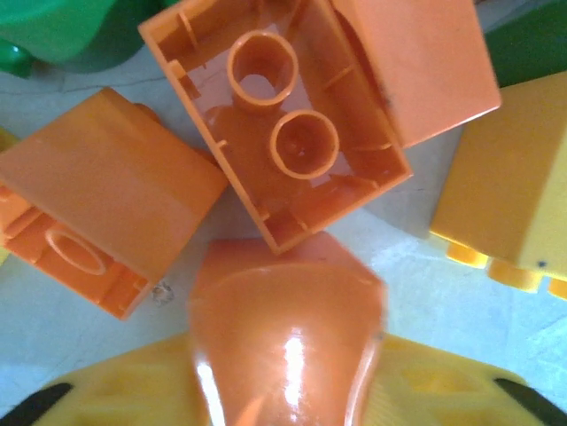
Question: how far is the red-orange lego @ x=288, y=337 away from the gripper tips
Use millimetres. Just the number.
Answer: 36

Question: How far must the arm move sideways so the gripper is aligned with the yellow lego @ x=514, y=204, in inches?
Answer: right 1.9

